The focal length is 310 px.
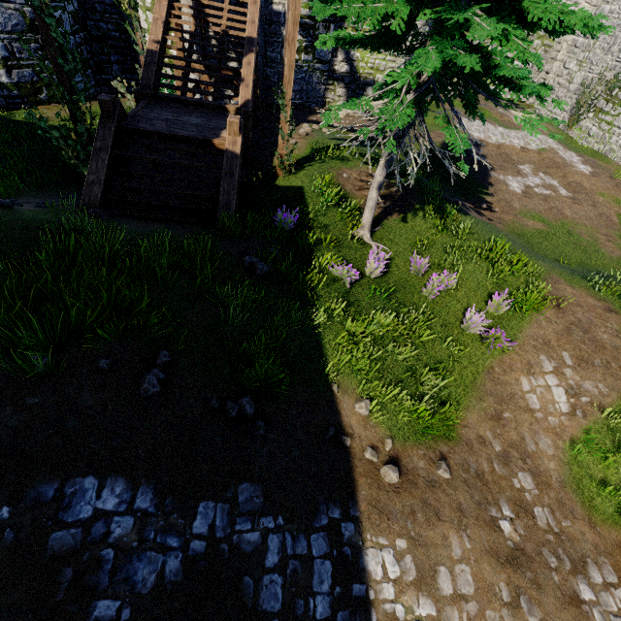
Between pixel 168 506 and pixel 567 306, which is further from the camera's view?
pixel 567 306

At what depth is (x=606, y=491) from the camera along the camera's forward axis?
580 cm

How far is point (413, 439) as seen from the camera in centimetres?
577

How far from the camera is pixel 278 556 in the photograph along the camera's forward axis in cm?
389

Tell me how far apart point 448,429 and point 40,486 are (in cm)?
619

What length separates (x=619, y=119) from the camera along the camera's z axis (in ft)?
67.6

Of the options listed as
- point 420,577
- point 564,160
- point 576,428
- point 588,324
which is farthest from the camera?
point 564,160

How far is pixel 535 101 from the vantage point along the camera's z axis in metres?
27.2

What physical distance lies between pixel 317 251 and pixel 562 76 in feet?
103

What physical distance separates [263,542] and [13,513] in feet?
8.68

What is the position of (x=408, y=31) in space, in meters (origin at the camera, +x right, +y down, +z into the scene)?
(2.13, -6.03, 6.71)

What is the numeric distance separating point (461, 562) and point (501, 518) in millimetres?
1180

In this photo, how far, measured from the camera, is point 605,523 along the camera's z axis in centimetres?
566

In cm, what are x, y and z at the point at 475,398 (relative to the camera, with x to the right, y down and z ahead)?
(355, 189, 667)

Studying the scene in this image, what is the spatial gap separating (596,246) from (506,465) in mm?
12614

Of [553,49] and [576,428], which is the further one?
[553,49]

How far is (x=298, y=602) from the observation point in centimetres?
372

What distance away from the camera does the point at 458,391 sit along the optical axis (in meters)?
6.76

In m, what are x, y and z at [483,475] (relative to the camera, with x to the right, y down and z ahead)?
(3.13, 2.99, 5.61)

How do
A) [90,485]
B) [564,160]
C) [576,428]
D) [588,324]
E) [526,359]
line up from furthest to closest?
[564,160]
[588,324]
[526,359]
[576,428]
[90,485]

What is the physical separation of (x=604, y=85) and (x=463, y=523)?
3118cm

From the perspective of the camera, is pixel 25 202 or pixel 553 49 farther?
pixel 553 49

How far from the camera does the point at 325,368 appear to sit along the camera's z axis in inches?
224
